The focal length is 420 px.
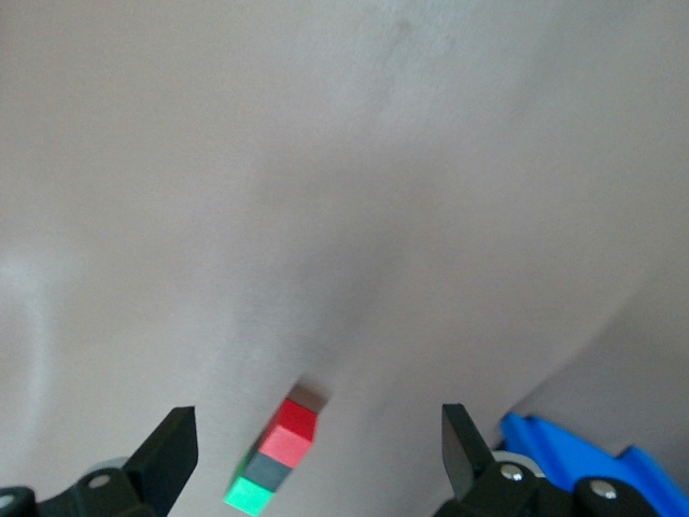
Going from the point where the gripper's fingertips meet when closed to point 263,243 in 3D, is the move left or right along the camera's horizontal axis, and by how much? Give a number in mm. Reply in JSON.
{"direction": "left", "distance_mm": 56}

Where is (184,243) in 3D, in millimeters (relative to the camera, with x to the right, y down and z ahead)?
(-132, -13, 337)

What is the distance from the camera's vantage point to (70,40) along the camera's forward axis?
0.292 m

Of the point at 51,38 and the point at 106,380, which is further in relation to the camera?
the point at 106,380

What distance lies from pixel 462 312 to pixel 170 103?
278mm

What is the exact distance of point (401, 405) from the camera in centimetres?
37.8

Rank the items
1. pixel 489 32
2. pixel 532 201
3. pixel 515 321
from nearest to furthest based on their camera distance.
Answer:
pixel 489 32 → pixel 532 201 → pixel 515 321

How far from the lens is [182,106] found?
0.303 metres

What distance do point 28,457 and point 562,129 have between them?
572 millimetres

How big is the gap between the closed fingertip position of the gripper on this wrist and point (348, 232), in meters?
0.184

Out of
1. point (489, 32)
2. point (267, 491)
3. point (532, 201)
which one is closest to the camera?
point (489, 32)

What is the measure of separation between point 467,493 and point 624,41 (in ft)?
1.031

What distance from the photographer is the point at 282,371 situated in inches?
14.64

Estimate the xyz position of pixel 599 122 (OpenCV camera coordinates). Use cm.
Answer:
(18.0, -9.8, 29.4)

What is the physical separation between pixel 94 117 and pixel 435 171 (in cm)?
25.8

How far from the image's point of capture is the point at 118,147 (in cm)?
31.5

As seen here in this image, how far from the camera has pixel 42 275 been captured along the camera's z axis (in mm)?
352

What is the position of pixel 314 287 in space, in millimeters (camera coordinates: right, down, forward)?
(-26, 22, 344)

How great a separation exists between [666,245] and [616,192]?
6.1cm

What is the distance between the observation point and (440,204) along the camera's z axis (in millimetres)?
318

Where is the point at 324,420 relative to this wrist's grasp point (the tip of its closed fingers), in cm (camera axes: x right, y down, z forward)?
(-1.0, 9.0, 22.3)

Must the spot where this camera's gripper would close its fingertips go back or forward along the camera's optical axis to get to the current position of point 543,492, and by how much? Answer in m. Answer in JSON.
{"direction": "back", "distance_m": 0.063}

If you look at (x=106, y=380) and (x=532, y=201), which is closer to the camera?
(x=532, y=201)

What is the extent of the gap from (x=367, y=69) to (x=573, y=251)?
0.686ft

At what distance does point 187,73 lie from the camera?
0.970ft

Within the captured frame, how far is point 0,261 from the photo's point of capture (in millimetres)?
349
